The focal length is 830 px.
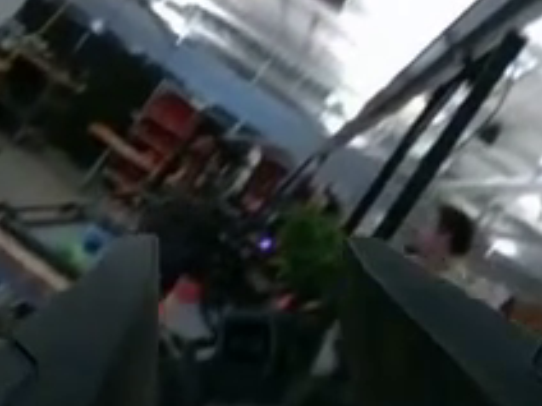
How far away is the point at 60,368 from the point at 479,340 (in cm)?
3.8

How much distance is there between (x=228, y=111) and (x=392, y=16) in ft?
4.12

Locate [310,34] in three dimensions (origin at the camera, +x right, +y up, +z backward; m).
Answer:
(0.261, 1.156, -5.640)

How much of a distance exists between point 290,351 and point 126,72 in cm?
525.8

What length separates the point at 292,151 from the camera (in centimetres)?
565.5

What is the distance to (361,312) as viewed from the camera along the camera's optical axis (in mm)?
98

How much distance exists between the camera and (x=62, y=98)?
5.71 m

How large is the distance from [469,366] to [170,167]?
563.6 cm

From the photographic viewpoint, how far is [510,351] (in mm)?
78

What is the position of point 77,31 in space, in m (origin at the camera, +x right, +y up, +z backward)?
(-1.372, 1.216, -5.702)

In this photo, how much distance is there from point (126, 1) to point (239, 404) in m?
5.39

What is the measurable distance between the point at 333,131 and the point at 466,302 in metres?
5.60

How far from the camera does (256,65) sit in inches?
223.78

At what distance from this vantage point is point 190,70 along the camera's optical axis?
225.19 inches

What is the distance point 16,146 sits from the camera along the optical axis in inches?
229.80

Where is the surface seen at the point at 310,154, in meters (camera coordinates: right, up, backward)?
(0.255, 0.338, -5.669)

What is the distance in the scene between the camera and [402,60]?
548.4cm

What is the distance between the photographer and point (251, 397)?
25.26 inches
